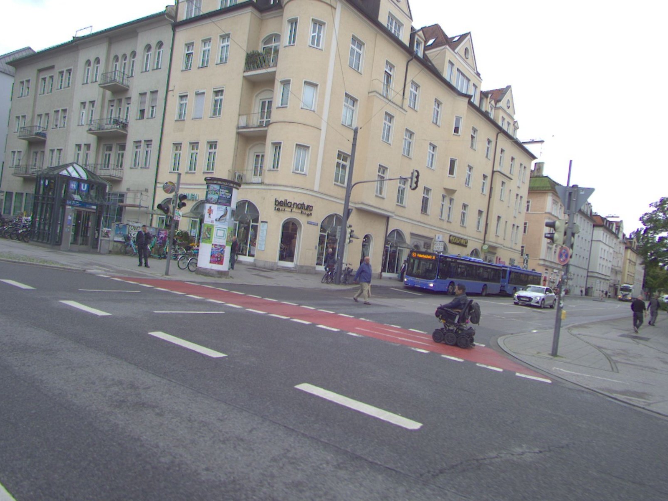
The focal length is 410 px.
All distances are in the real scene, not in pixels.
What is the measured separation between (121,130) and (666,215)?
2754 inches

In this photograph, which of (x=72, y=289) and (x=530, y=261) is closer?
(x=72, y=289)

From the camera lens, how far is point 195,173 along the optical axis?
3103 centimetres

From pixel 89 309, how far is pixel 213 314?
2291mm

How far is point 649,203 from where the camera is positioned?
193 ft

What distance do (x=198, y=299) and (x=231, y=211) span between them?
8.19m

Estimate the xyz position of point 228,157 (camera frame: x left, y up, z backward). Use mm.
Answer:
(7316, 6221, -29211)

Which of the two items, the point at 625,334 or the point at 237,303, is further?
the point at 625,334

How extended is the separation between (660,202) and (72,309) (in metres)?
68.4

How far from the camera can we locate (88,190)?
2113cm

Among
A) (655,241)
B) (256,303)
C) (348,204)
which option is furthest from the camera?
(655,241)

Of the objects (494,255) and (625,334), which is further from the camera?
(494,255)

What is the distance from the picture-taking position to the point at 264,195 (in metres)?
26.2

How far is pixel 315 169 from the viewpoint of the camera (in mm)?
26248

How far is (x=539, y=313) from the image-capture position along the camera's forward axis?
22087 mm

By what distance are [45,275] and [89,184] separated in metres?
11.1

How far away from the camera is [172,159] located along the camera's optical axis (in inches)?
1294

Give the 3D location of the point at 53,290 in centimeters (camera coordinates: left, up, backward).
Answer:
(624, -86, -939)

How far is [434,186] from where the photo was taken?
121 feet

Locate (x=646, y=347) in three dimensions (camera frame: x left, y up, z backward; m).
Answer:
(-9.78, -2.91, -12.48)

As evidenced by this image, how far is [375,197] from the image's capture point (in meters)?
30.0

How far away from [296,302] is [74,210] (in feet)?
46.8

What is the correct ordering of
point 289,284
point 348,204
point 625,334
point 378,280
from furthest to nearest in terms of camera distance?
1. point 378,280
2. point 348,204
3. point 289,284
4. point 625,334
